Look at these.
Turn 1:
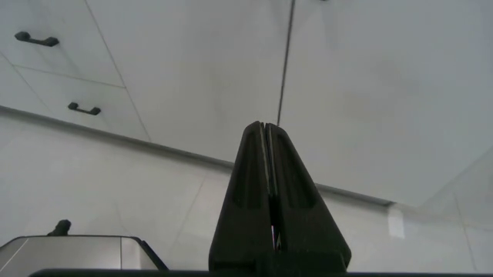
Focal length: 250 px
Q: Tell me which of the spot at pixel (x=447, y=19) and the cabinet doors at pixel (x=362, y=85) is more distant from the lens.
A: the cabinet doors at pixel (x=362, y=85)
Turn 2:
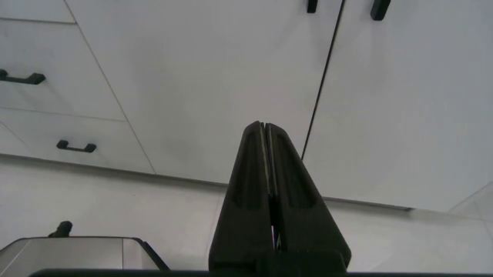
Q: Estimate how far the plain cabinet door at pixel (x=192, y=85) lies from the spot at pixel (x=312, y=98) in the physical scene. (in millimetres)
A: 203 millimeters
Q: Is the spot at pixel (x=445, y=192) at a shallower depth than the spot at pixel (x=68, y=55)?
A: no
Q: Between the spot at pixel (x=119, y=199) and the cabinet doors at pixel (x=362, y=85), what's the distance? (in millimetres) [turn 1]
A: 687 millimeters
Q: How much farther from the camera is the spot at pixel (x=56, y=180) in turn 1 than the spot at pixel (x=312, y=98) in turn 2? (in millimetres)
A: 344 millimeters
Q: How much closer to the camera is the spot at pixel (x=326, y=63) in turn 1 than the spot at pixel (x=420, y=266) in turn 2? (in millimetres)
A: 195 millimeters
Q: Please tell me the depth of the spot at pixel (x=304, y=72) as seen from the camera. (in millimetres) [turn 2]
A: 384 millimeters
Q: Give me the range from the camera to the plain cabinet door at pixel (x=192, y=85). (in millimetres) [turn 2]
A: 430 millimeters
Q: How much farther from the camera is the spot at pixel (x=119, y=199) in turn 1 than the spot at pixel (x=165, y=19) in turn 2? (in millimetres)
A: 376 millimeters
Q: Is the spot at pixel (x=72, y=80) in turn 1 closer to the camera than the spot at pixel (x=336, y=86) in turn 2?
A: no
